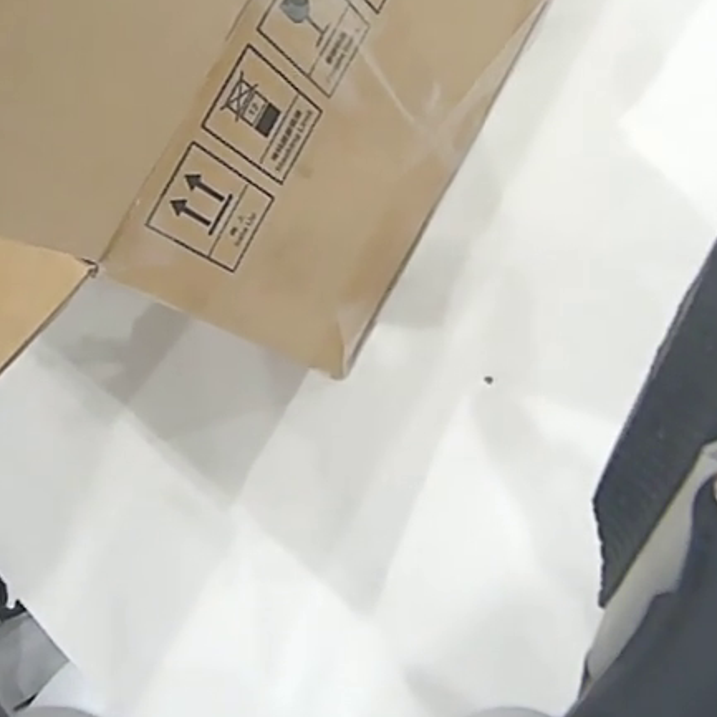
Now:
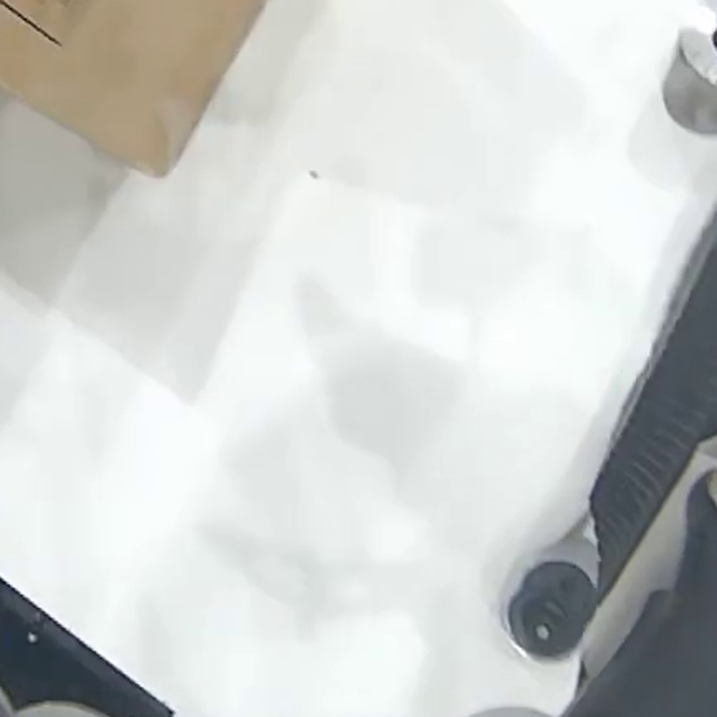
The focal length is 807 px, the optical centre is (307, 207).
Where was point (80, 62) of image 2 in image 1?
[255, 285]
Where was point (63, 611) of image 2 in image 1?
out of view
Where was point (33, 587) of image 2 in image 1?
out of view
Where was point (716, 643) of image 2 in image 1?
on the gripper
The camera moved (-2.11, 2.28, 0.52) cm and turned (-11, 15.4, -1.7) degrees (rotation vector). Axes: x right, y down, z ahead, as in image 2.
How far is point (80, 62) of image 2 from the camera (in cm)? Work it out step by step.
Match in image 1: (255, 285)
Lens distortion: small
With the camera's turn undone = (255, 285) rotated by (11, -15.4, 1.7) degrees = (27, 124)
Disparity in y = 124 - 62 = 62 px
Pixels from centre = 124 - 207 = -83 px
Depth = (focal length * move down - pixels from centre * move ahead) / disparity = (807 * 2.28 - (-83) * 0.52) / 62 = (1839.96 - (-43.16)) / 62 = 1883.12 / 62 = 30.4 cm
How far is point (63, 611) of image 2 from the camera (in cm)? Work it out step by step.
Match in image 1: out of view, so can't triangulate
Depth ≈ 35.1 cm
